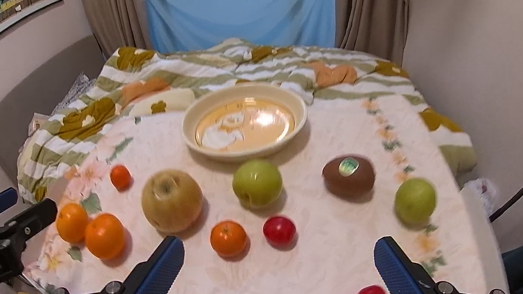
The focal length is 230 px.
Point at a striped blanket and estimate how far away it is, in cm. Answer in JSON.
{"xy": [137, 83], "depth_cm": 81.8}
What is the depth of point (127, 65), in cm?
88.6
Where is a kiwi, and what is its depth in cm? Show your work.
Position in the image: (350, 177)
Edge pixels: (343, 155), (355, 197)
Span in the image = sqrt((355 - 343)^2 + (197 - 155)^2) = 44 px
Physical span ≈ 5.1 cm
Distance = focal length * physical span / span in the image = 230 * 5.1 / 44 = 26.7 cm
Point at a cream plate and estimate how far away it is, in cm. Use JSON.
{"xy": [241, 122], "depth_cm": 37.0}
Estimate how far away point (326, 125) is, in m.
0.36
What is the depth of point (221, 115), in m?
0.39
